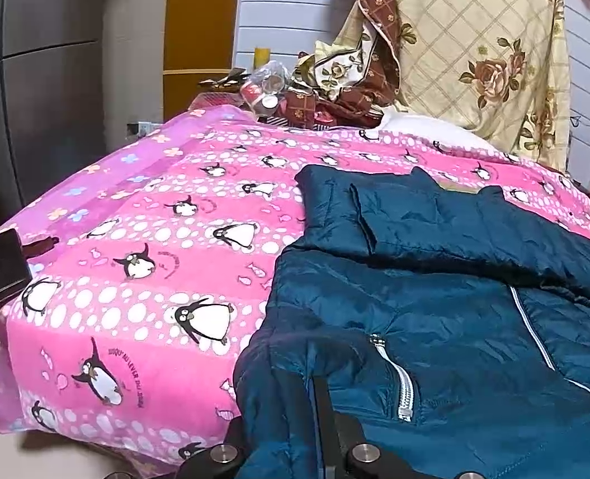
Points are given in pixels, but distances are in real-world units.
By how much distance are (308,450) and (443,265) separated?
0.296m

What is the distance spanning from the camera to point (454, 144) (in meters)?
0.793

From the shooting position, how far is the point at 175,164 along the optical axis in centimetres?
60.1

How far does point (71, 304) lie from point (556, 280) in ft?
1.727

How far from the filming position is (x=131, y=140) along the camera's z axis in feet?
5.199

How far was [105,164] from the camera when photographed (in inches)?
24.27

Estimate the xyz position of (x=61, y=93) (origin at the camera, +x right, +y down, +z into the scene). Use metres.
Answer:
(-0.866, -0.598, 0.999)

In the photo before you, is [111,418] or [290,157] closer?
[111,418]

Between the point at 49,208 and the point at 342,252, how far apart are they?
0.473 meters

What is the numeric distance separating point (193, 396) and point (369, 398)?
0.140 meters

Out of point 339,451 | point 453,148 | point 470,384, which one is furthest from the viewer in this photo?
point 453,148

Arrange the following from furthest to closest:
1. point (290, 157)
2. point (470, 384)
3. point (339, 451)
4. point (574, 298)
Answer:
point (290, 157) → point (574, 298) → point (470, 384) → point (339, 451)

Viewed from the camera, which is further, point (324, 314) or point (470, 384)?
point (324, 314)

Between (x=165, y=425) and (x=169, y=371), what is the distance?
0.153 ft

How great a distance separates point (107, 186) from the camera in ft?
1.765

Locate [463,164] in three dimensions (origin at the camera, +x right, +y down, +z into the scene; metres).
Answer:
(0.414, -0.202, 0.773)

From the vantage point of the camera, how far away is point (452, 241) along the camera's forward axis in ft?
1.146

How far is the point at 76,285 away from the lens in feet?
0.930

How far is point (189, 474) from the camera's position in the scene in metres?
0.065

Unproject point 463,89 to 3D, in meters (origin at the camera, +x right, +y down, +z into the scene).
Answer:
(0.610, -0.582, 1.086)

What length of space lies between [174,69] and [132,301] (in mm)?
1419

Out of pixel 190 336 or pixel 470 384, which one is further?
pixel 190 336

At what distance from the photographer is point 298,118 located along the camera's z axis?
1.043 metres
